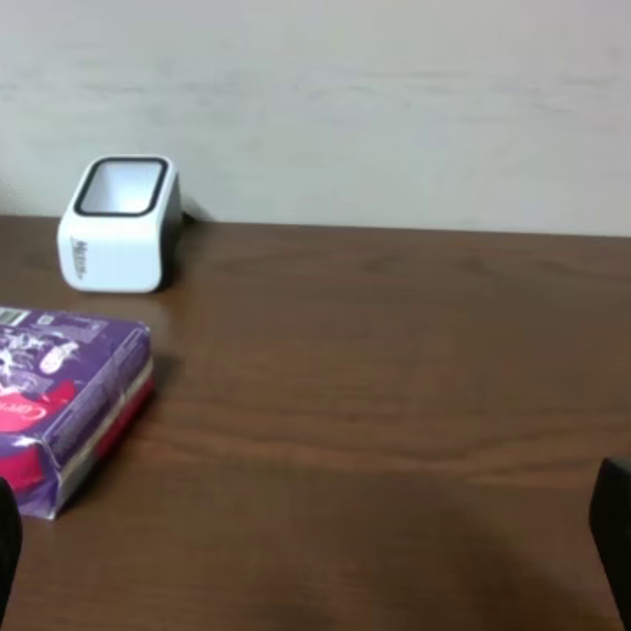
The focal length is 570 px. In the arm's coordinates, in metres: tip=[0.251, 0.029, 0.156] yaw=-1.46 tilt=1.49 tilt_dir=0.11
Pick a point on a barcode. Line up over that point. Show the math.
Barcode: at (4, 316)
Going straight down, the gripper lands: below the picture
Gap right in the picture ~ -0.182 m
Gap up in the picture ~ 0.238 m
Picture right, in the arm's axes = (cos(yaw), sin(yaw)) = (cos(-1.46), sin(-1.46)) = (0.111, -0.994)
Picture up, in the arm's axes = (-sin(yaw), cos(yaw)) = (0.994, 0.111)
Move = gap right * picture right + gap up * picture up = -0.182 * (0.111, -0.994) + 0.238 * (0.994, 0.111) = (0.216, 0.207) m
Goal = tip + move = (0.251, 0.029) + (0.216, 0.207) = (0.467, 0.236) m
Length of the move = sqrt(0.216**2 + 0.207**2) = 0.299 m
Already lined up (within 0.02 m)? 0.299 >= 0.02, so no
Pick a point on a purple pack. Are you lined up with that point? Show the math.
Purple pack: at (7, 404)
Going straight down, the gripper lands: below the picture
Gap right in the picture ~ -0.144 m
Gap up in the picture ~ 0.156 m
Picture right, in the arm's axes = (cos(yaw), sin(yaw)) = (cos(-1.46), sin(-1.46)) = (0.111, -0.994)
Picture up, in the arm's axes = (-sin(yaw), cos(yaw)) = (0.994, 0.111)
Move = gap right * picture right + gap up * picture up = -0.144 * (0.111, -0.994) + 0.156 * (0.994, 0.111) = (0.139, 0.160) m
Goal = tip + move = (0.251, 0.029) + (0.139, 0.160) = (0.390, 0.189) m
Length of the move = sqrt(0.139**2 + 0.160**2) = 0.212 m
Lined up (within 0.02 m)? 0.212 >= 0.02, so no
